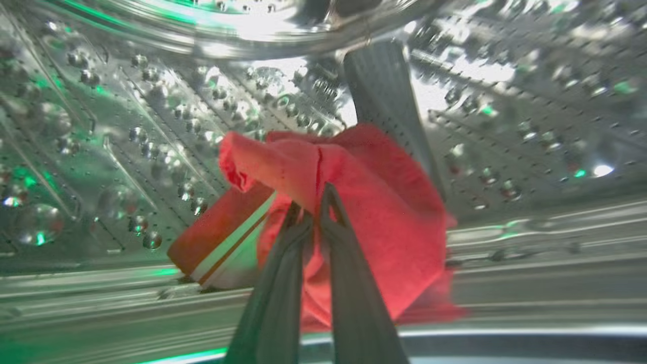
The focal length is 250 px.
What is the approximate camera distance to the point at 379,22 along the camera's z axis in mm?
277

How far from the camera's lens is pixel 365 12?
0.277 meters

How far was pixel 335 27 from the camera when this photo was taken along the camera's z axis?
0.287 m

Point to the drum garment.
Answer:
(384, 213)
